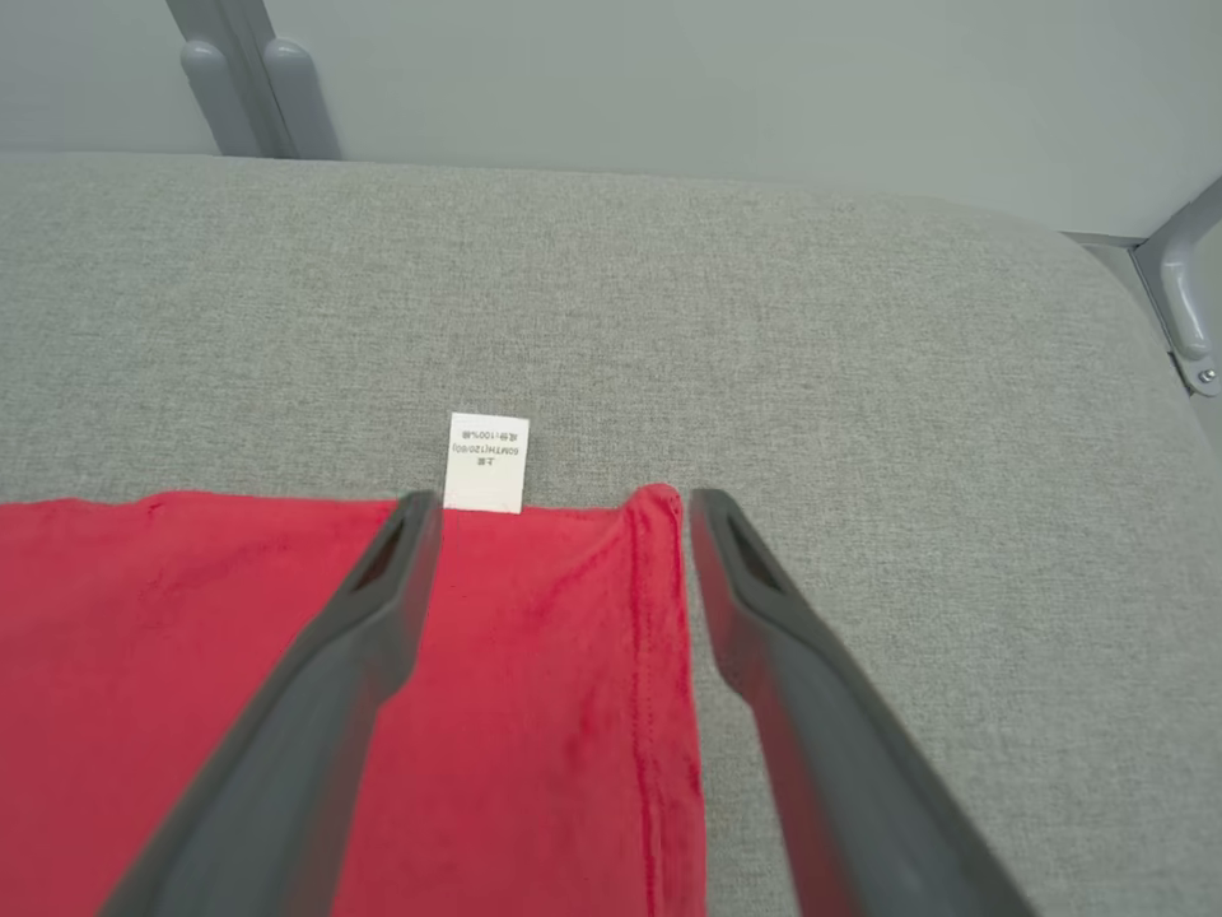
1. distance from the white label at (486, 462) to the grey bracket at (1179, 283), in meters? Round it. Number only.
0.89
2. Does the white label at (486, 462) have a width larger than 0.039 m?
No
